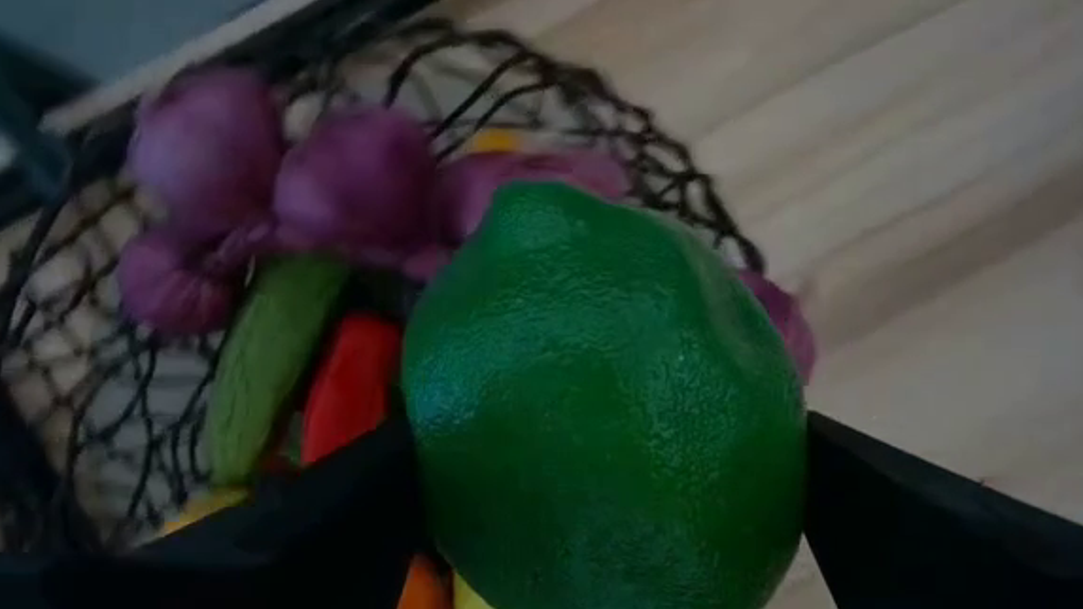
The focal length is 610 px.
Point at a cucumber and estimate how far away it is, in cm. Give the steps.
Pixel: (278, 330)
Opposite edges: (224, 347), (297, 382)
Size in pixels = sqrt((297 - 224)^2 + (382 - 347)^2) = 81 px
Physical size: about 3.3 cm
Distance = focal length * physical size / size in pixels = 610 * 3.3 / 81 = 24.9 cm
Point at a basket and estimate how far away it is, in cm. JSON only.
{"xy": [106, 382], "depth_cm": 32.0}
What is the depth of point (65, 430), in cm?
32.4
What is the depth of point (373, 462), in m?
0.08
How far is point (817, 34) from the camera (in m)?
0.34
